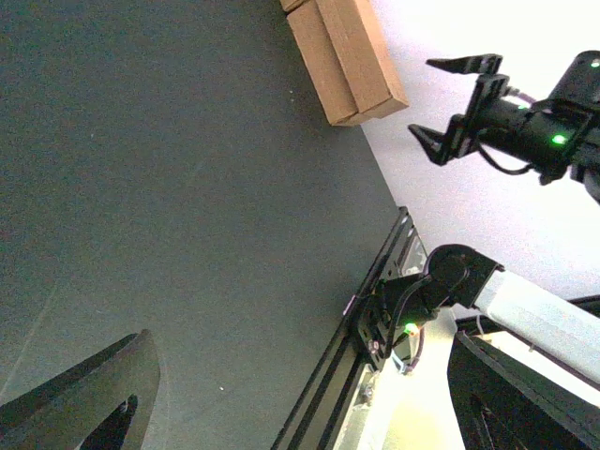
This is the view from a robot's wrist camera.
How much more depth does pixel (416,133) have than pixel (199,405)? Use mm. Leave out the unit.
298
So how far is pixel (511,367) from pixel (156,302)? Use mm. Leave out the unit.
209
Does the camera see pixel (511,367) at a greater distance than pixel (582,172)?
no
I want to know how far pixel (107,276) is from the camera. Use mm. Leave out the unit.
212
Give the 3D distance separating pixel (416,133) and pixel (107,276). Use mm. Leave out the unit.
456
I'd like the distance from the camera to pixel (156,302). Use mm. Leave out the unit.
232
